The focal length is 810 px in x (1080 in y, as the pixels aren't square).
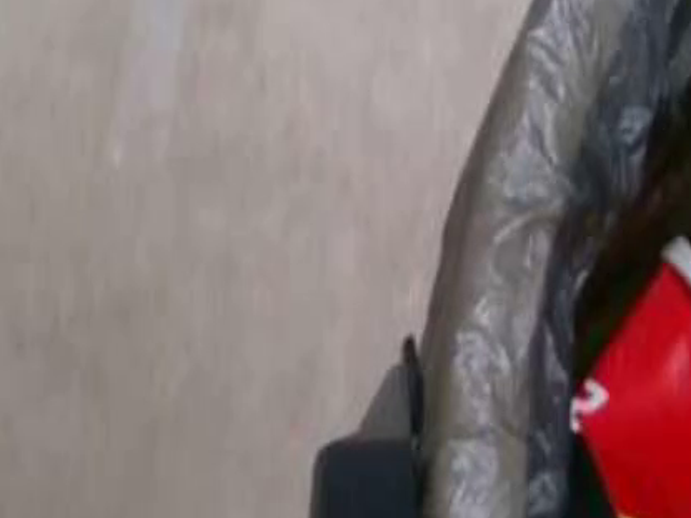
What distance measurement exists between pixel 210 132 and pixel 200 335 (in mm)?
130

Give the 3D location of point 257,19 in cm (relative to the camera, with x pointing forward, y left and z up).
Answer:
(64.0, 6.7, 13.5)

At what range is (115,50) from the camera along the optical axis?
0.61 m

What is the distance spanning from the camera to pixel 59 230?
531 mm

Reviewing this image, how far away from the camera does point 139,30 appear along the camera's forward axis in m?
0.62

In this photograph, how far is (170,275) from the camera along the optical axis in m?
0.52

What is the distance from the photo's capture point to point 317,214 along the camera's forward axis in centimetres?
55.4

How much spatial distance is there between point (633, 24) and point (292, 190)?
43.2 centimetres

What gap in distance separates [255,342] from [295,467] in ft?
0.23

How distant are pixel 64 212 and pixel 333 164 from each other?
180 mm

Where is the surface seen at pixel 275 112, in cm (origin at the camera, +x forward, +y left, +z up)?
(59.5, 5.0, 7.7)

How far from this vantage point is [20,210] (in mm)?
537

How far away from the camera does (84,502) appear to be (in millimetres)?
443

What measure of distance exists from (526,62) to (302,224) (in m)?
0.42

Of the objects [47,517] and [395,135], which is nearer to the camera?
[47,517]

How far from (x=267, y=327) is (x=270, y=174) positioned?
0.314ft

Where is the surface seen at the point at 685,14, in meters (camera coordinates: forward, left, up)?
(0.156, -0.064, 0.034)

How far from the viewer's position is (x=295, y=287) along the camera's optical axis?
52.5 centimetres

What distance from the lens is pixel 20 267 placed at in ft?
1.69
